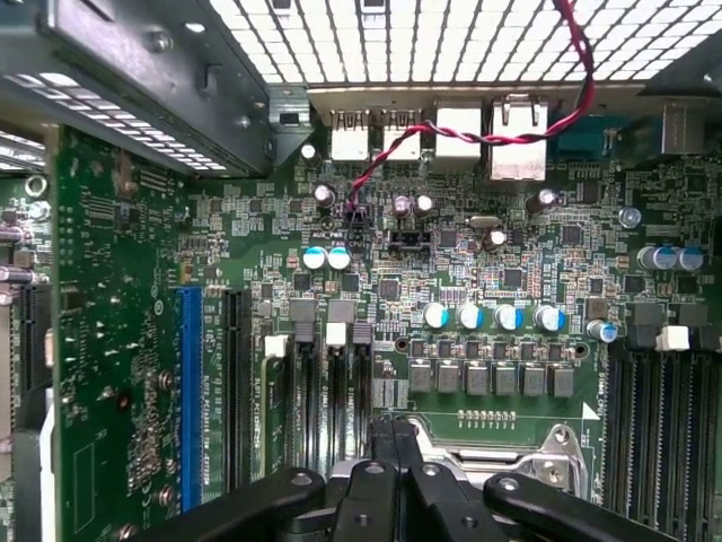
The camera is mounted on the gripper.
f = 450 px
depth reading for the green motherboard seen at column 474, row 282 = 16.7 cm
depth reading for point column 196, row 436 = 17.3 cm
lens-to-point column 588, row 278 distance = 16.4 cm
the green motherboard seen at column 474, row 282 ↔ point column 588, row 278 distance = 4.2 cm
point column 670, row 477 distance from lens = 16.2 cm
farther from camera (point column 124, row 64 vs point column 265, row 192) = point column 265, row 192
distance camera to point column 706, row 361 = 15.8 cm
